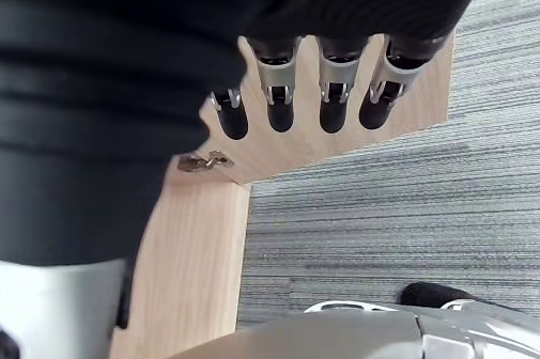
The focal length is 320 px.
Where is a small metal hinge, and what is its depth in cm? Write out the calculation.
Pixel: (189, 162)
Opposite edges: (177, 166), (227, 158)
Span in pixels = sqrt((227 - 177)**2 + (166 - 158)**2) = 51 px
Actual span ~ 9.2 cm
Distance from the camera = focal length * actual span / span in pixels = 320 * 9.2 / 51 = 57.7 cm
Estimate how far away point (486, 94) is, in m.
0.60
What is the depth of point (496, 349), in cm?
10.2
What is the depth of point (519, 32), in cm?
61.1
